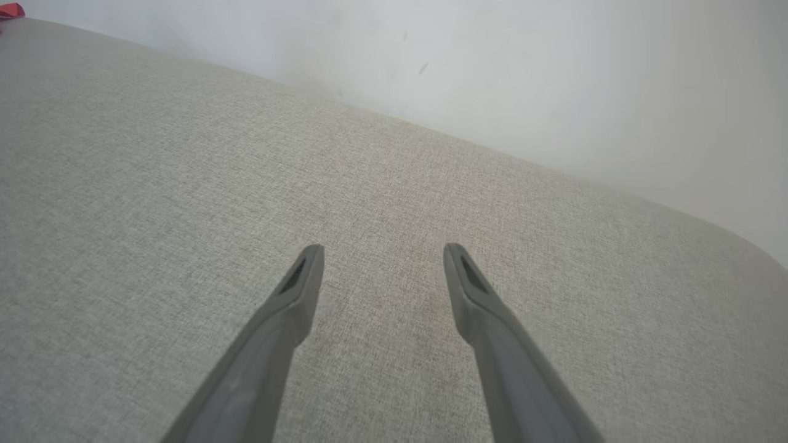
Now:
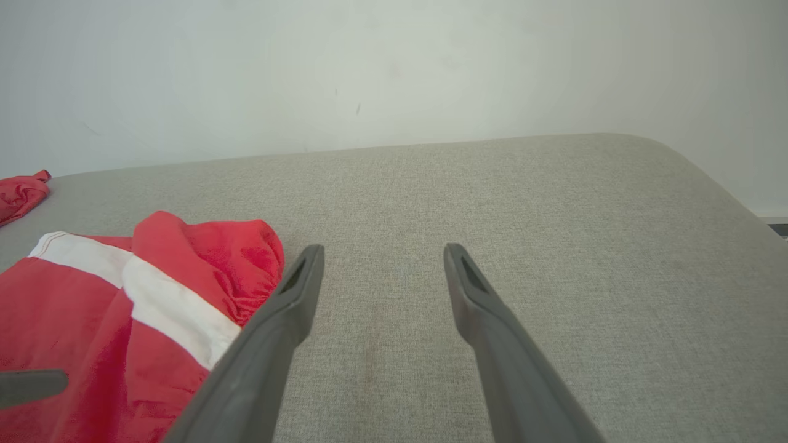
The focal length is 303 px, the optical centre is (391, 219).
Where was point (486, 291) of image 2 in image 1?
on the gripper
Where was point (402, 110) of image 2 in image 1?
[476, 89]
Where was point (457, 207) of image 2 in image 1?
[530, 288]
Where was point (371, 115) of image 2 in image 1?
[435, 81]
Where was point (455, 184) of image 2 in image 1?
[533, 241]
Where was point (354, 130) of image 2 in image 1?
[406, 92]
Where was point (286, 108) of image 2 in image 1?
[332, 30]
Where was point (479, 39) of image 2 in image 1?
[622, 35]
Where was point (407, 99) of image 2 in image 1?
[489, 78]
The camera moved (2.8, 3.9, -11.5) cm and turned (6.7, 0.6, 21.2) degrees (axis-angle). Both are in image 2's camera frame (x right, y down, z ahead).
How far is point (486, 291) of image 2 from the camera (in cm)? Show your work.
Same point in image 1: it moves with the camera, so can't triangulate
Depth by eye ≈ 8.4 cm
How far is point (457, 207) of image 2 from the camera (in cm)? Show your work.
Same point in image 1: (530, 288)
Lens distortion: small
Corrected for the turn = (530, 288) rotated by (-6.7, -0.6, -21.2) degrees = (552, 269)
Shift in x = 552 - 457 = 95 px
Pixels from centre = 552 - 391 = 161 px
Depth = (focal length · move right - pixels from centre · move ahead) / shift = (303 · 2.8 - 161 · (-11.5)) / 95 = (848.4 - (-1851.5)) / 95 = 2699.9 / 95 = 28.4 cm
